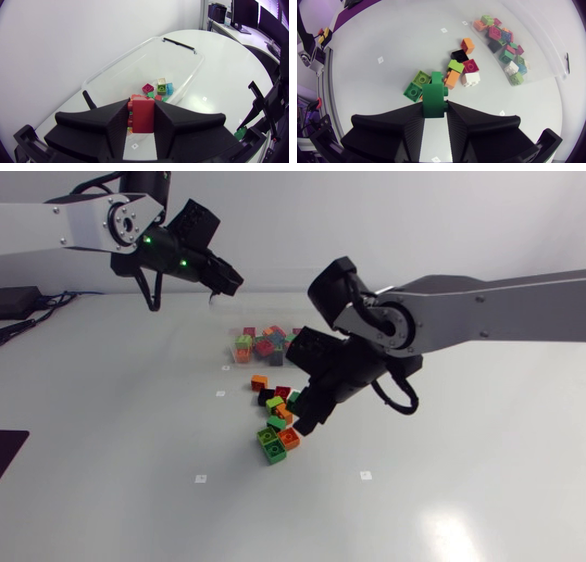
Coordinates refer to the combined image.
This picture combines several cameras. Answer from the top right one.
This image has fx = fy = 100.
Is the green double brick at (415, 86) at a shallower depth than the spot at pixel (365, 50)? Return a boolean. true
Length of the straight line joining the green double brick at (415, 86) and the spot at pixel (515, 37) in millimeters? 237 mm
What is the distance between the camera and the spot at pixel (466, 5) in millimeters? 344 mm
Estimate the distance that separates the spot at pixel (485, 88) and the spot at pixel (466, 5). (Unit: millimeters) 345 mm
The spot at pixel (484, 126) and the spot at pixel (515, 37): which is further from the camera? the spot at pixel (515, 37)
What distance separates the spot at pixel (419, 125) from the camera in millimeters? 75 mm
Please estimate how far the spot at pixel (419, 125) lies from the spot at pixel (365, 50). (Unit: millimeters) 299 mm
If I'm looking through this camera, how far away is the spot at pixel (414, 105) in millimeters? 82 mm
